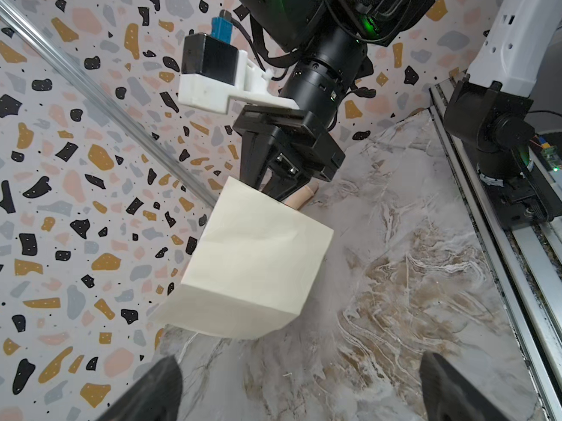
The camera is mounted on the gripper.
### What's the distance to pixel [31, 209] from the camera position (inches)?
Estimated at 24 in.

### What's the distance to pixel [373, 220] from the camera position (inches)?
Estimated at 21 in.

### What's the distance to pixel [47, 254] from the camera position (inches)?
Estimated at 24 in.

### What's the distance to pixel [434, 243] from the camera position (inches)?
Estimated at 17 in.

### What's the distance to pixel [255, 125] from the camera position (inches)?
Estimated at 11 in.

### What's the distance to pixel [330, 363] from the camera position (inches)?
Estimated at 16 in.

